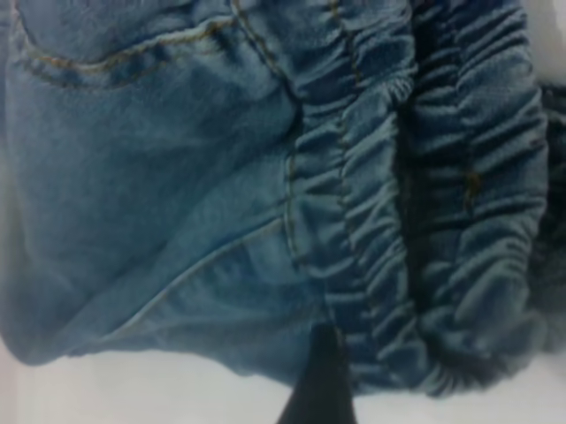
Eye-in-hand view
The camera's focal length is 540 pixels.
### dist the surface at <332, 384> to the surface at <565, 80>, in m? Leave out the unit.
0.104

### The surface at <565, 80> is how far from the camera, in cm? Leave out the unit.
14.3

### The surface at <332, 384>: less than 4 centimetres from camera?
no

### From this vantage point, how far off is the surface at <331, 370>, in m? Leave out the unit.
0.102

